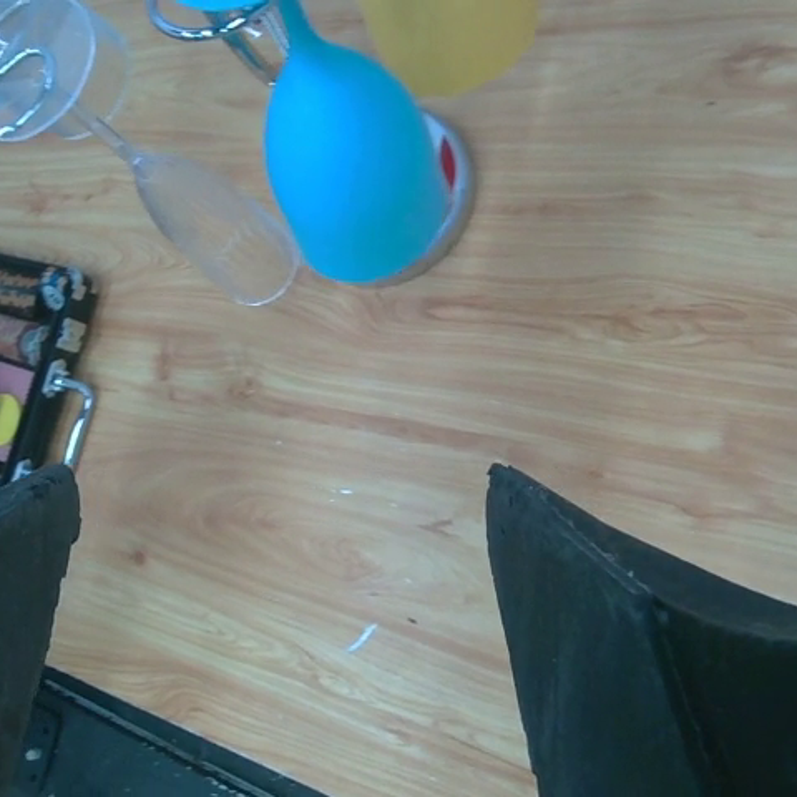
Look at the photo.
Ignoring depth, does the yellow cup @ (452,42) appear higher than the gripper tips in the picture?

Yes.

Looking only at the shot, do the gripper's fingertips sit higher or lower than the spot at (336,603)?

Higher.

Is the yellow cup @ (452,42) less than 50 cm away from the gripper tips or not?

Yes.

